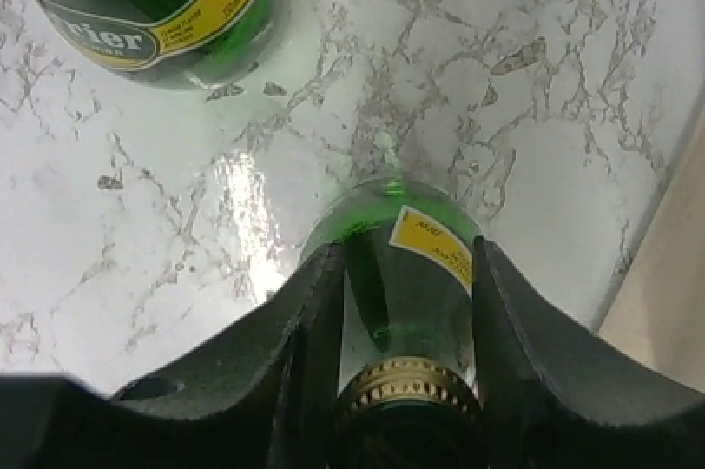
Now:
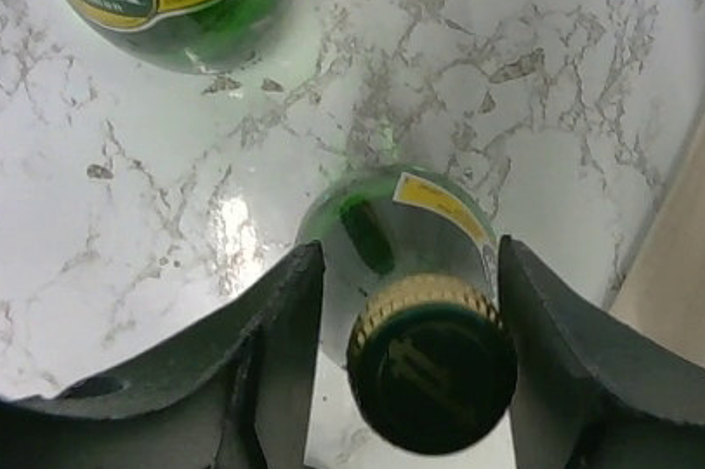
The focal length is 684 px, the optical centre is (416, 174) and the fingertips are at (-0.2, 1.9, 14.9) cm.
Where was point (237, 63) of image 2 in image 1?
[238, 75]
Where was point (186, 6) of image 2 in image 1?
[186, 45]
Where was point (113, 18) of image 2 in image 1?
[114, 60]
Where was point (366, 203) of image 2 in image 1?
[367, 233]
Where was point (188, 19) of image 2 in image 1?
[188, 53]
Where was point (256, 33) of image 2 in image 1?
[255, 47]
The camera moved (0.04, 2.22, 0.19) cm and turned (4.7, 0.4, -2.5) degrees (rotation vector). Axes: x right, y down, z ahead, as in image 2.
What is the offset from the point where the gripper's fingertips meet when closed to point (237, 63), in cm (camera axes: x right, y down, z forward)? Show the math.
Match in image 1: (238, 75)
Lens distortion: small
Without the rotation = (238, 75) rotated by (-4.7, -0.4, 2.5) degrees = (238, 124)
Parallax in y = 124 - 63 = 61 px
Pixels from centre = 124 - 174 = -50 px
Depth = (focal length * move down - pixels from centre * move ahead) / parallax = (684 * 2.22 - (-50) * 0.19) / 61 = (1518.48 - (-9.5)) / 61 = 1527.98 / 61 = 25.0 cm
Right of the camera = (x - centre x) * depth / focal length = (237 - 416) * 25.0 / 684 = -6.5 cm
Down from the camera = (y - centre y) * depth / focal length = (63 - 174) * 25.0 / 684 = -4.1 cm
From the fingertips = (right, down, depth) - fingertips = (-6.5, -4.1, 25.0) - (-0.2, 1.9, 14.9) = (-6.3, -6.0, 10.1) cm
Would closing now pinch that exact spot? no
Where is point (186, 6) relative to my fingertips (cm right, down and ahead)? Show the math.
Match in image 1: (186, 45)
Lens distortion: small
Without the rotation = (186, 45) rotated by (-4.7, -0.4, 2.5) degrees = (188, 92)
Parallax in y = 92 - 6 = 86 px
Pixels from centre = 92 - 174 = -82 px
Depth = (focal length * move down - pixels from centre * move ahead) / parallax = (684 * 2.22 - (-82) * 0.19) / 86 = (1518.48 - (-15.58)) / 86 = 1534.06 / 86 = 17.8 cm
Right of the camera = (x - centre x) * depth / focal length = (186 - 416) * 17.8 / 684 = -6.0 cm
Down from the camera = (y - centre y) * depth / focal length = (6 - 174) * 17.8 / 684 = -4.4 cm
From the fingertips = (right, down, depth) - fingertips = (-6.0, -4.4, 17.8) - (-0.2, 1.9, 14.9) = (-5.8, -6.3, 2.9) cm
Would closing now pinch that exact spot? no
